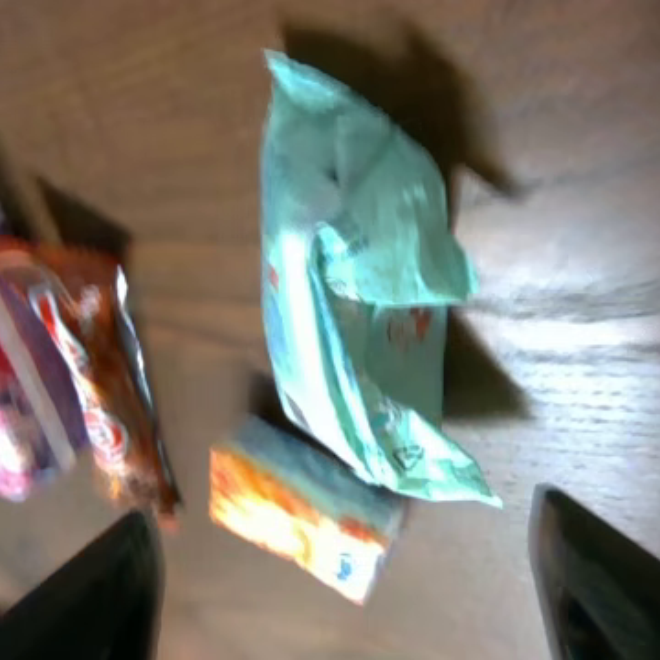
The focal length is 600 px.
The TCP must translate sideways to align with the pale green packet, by 0.8 centimetres right.
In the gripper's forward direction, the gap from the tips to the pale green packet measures 5.2 centimetres.
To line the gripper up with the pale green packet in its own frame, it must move 2.9 centimetres up.
